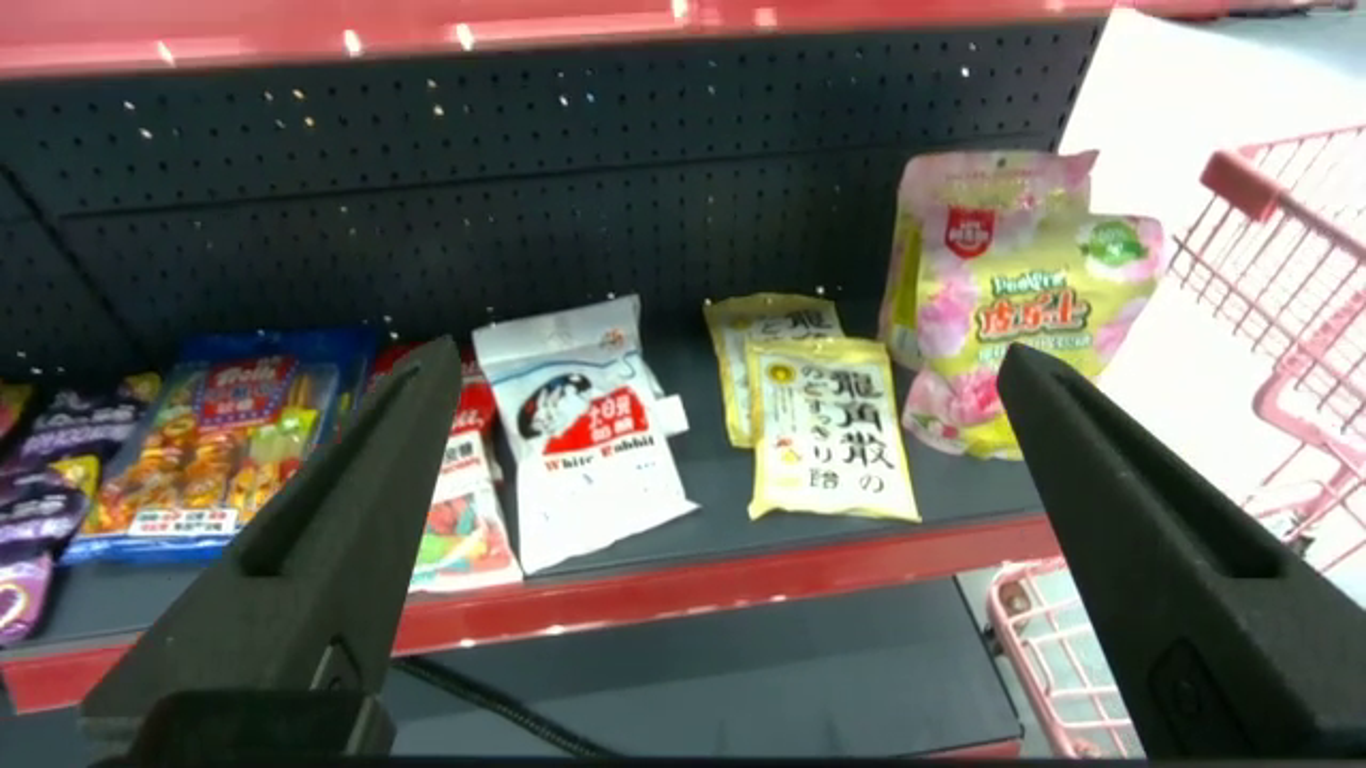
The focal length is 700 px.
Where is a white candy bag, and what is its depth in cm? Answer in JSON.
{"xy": [577, 385], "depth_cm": 57.6}
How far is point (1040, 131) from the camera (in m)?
0.639
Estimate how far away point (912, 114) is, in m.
0.609
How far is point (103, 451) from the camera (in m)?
0.572
